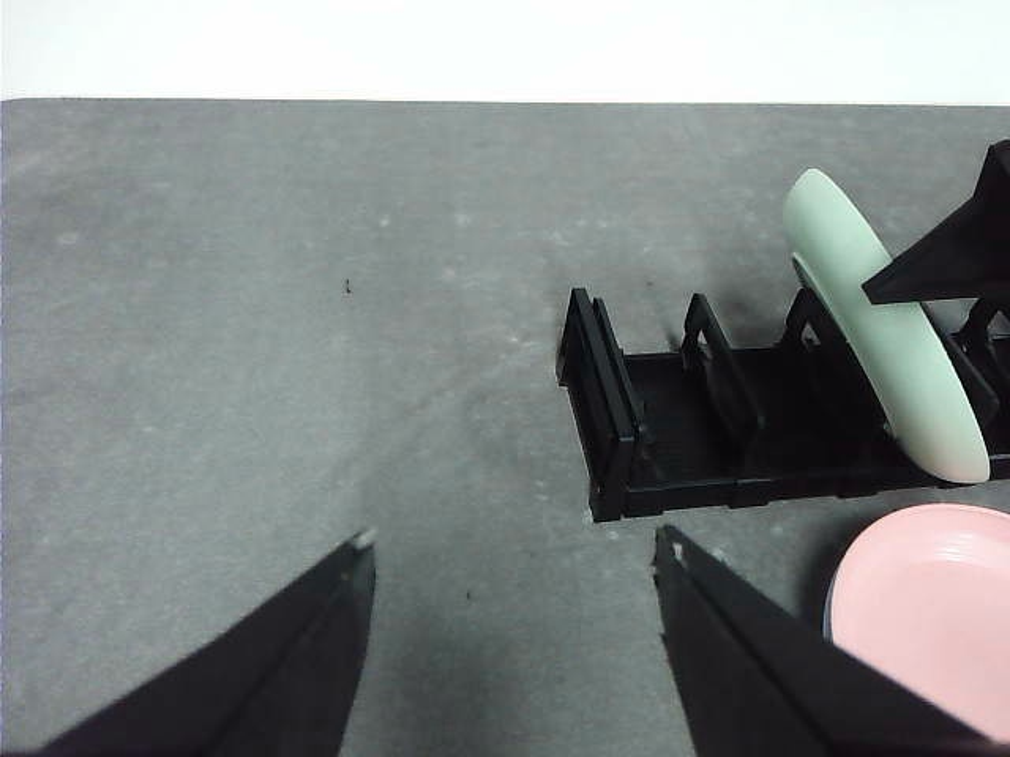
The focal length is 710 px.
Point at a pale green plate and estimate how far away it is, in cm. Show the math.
Position in the image: (884, 349)
Edges: (796, 182), (971, 483)
Span in the image = sqrt((971 - 796)^2 + (483 - 182)^2) = 348 px
Real span: about 18.0 cm
Depth = focal length * real span / span in the image = 710 * 18.0 / 348 = 36.7 cm
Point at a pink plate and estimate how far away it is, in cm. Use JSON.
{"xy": [933, 601], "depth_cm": 40.0}
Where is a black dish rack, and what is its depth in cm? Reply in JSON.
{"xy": [663, 428], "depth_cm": 45.9}
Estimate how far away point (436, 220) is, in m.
0.598
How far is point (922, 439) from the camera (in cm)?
36.3
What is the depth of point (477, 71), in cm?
71.1
